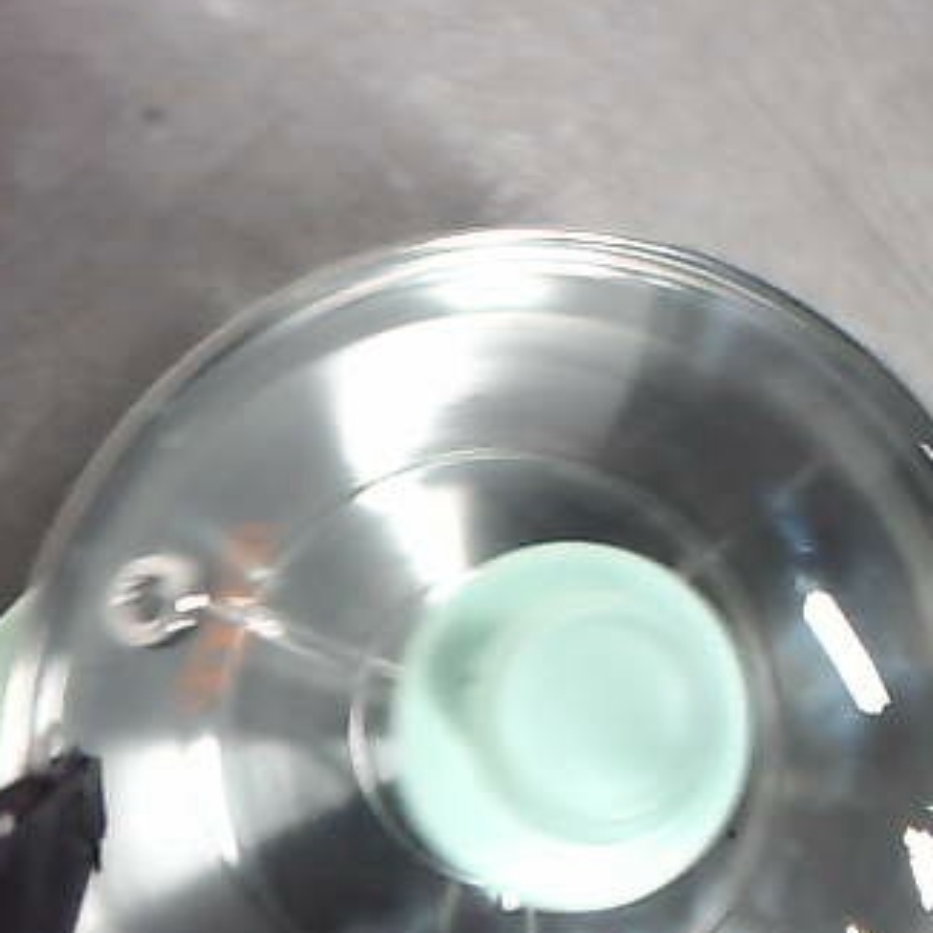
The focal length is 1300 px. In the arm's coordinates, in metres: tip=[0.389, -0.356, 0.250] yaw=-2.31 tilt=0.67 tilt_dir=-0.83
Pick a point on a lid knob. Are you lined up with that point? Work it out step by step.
Lid knob: pixel (569, 724)
Going straight down, the gripper lands at: (531, 805)
Error right in the image ≈ 0.005 m
Error up in the image ≈ 0.008 m
Image right, in the arm's axes = (cos(yaw), sin(yaw)) = (cos(-2.31), sin(-2.31)) = (-0.674, -0.739)
Image up, in the arm's axes = (-sin(yaw), cos(yaw)) = (0.739, -0.674)
Move = error right * image right + error up * image up = 0.005 * (-0.674, -0.739) + 0.008 * (0.739, -0.674) = (0.003, -0.009) m
Goal = tip + move = (0.389, -0.356) + (0.003, -0.009) = (0.392, -0.365) m
Length of the move = sqrt(0.003^2 + (-0.009)^2) = 0.009 m
Lined up (within 0.02 m)? 0.009 < 0.02, so yes
